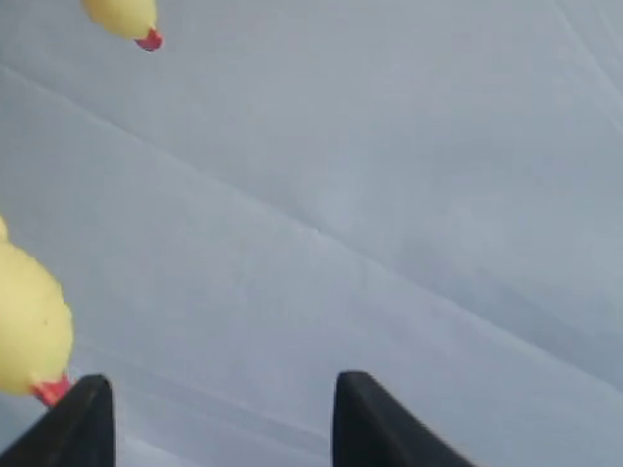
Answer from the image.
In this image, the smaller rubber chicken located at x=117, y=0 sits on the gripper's left.
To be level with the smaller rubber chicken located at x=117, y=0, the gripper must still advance 24.0 cm.
